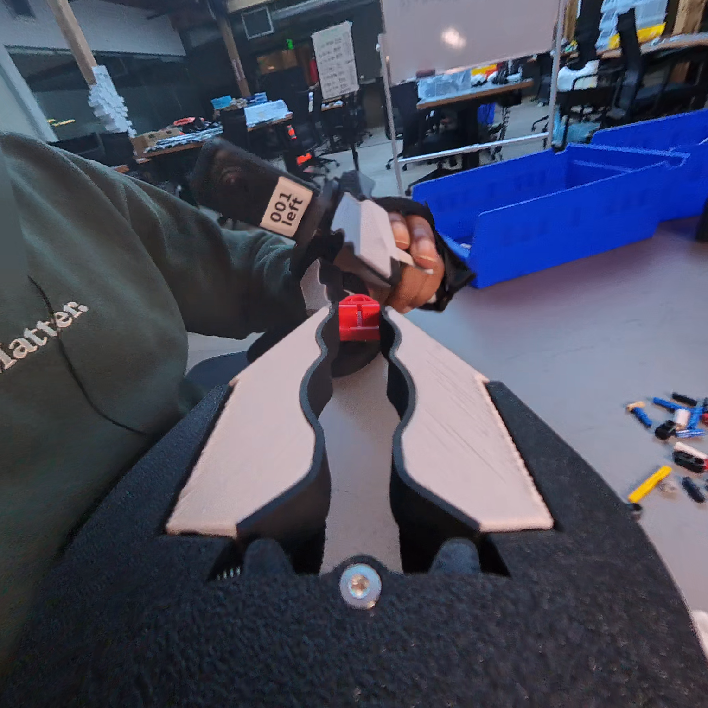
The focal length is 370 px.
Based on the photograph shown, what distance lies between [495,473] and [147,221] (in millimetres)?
419

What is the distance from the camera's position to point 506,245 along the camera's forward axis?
17.64 inches

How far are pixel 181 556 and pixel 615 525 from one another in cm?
7.2

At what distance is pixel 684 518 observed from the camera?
0.218 metres

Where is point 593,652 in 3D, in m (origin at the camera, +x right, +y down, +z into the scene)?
(0.030, 0.036, 0.046)

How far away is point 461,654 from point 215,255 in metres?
0.459

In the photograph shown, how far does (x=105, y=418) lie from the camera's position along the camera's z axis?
27.0 centimetres

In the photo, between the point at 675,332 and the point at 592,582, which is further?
the point at 675,332

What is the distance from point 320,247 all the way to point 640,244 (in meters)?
0.484

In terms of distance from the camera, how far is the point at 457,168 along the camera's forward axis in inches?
127.43

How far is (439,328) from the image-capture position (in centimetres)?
43.3

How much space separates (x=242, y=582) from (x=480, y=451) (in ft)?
0.161

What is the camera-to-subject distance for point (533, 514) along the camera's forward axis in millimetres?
65

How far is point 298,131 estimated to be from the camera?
14.384 feet

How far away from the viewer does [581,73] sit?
6.595 ft

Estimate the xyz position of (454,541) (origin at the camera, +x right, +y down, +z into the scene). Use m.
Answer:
(0.017, 0.030, 0.061)

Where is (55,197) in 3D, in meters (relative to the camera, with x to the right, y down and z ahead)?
(-0.255, -0.135, 0.326)

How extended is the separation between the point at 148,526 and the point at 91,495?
0.233 metres

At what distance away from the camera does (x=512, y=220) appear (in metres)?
0.427
